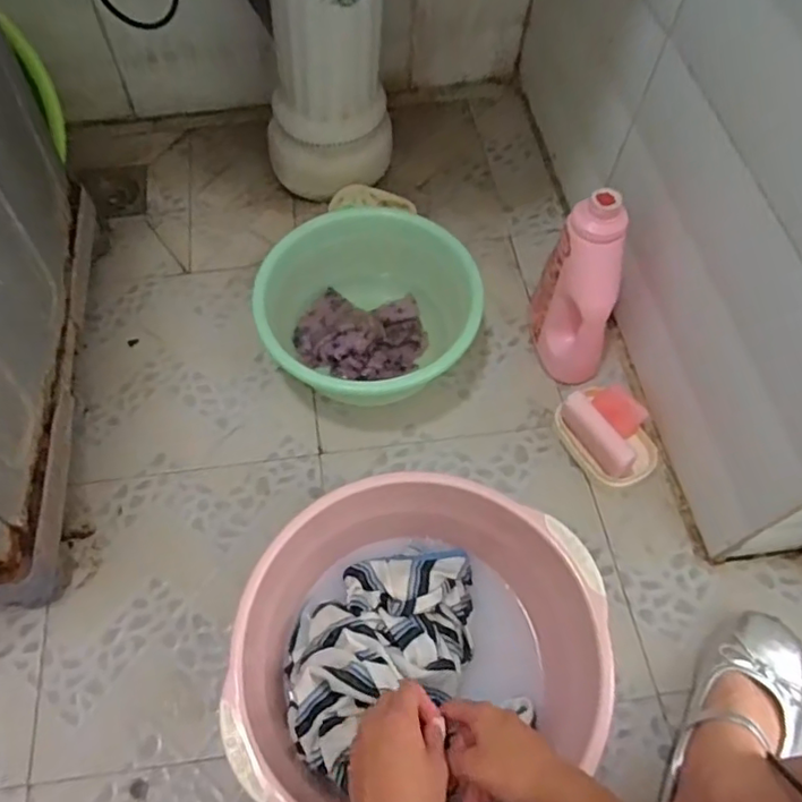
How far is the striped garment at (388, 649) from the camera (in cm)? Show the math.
Edge pixels: (288, 730), (472, 567)
True size ≈ 23.0 cm
Size in pixels = √((472 − 288)² + (730 − 567)²) = 246 px
Focal length ≈ 650 px
Distance = focal length × true size ÷ size in pixels = 650 × 23.0 ÷ 246 = 60.8 cm
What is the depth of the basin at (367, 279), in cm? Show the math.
Edge pixels: (251, 306), (484, 306)
True size ≈ 27.9 cm
Size in pixels = 484 − 251 = 233 px
Distance = focal length × true size ÷ size in pixels = 650 × 27.9 ÷ 233 = 77.8 cm
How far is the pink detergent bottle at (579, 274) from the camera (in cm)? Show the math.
Edge pixels: (608, 187), (556, 381)
True size ≈ 23.0 cm
Size in pixels = √((608 − 556)² + (381 − 187)²) = 201 px
Distance = focal length × true size ÷ size in pixels = 650 × 23.0 ÷ 201 = 74.4 cm
